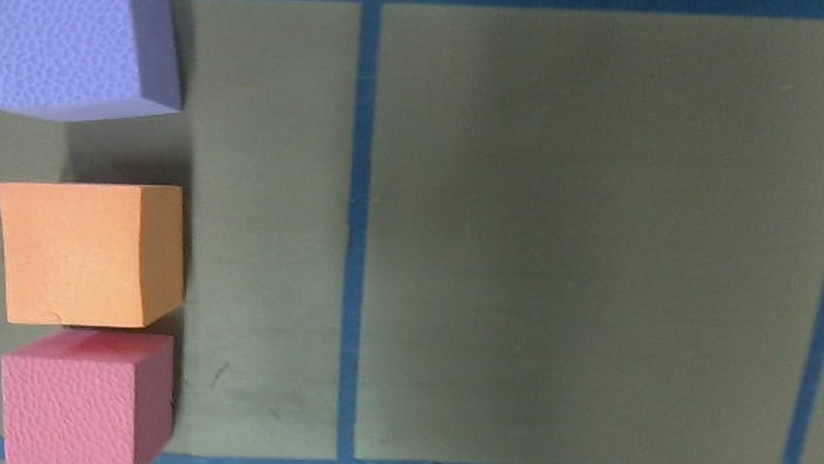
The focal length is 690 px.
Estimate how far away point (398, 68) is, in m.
0.327
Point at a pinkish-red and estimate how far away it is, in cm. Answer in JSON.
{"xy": [84, 404], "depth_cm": 30.9}
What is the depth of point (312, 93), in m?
0.330
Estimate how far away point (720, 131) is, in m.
0.331
